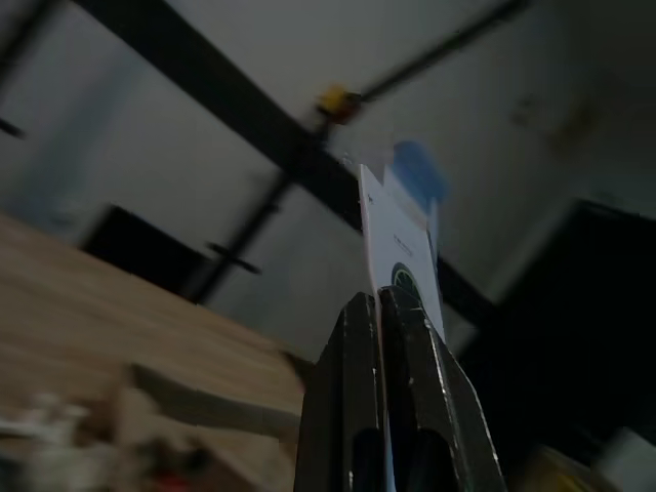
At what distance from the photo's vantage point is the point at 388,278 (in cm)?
13.0

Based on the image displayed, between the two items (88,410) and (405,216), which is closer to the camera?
(405,216)

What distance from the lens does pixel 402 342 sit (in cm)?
8.0

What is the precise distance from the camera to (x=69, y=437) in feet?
0.971

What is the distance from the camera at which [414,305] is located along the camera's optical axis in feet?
0.305

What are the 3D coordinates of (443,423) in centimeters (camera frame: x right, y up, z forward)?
(1.7, -2.8, 6.5)

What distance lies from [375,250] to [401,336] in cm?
5.0

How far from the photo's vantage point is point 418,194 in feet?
0.645

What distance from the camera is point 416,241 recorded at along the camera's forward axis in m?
0.168

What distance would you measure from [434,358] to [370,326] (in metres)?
0.016

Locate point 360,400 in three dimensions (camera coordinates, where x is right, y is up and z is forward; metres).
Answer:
(0.005, -0.025, 0.067)

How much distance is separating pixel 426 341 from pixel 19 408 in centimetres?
33.7

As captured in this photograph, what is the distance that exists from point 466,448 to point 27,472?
306mm

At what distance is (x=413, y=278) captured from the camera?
0.151 m

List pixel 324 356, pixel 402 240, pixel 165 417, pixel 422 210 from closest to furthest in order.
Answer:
pixel 324 356 → pixel 402 240 → pixel 422 210 → pixel 165 417

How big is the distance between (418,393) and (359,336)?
1.8 centimetres

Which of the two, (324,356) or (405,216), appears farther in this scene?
(405,216)

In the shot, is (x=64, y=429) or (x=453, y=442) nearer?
(x=453, y=442)

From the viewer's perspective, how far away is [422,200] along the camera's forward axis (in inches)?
7.66

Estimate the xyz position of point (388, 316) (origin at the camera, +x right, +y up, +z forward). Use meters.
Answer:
(0.013, -0.016, 0.092)

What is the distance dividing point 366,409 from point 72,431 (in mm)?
324

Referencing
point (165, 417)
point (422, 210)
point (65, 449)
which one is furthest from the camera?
point (165, 417)

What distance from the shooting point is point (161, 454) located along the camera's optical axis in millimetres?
308
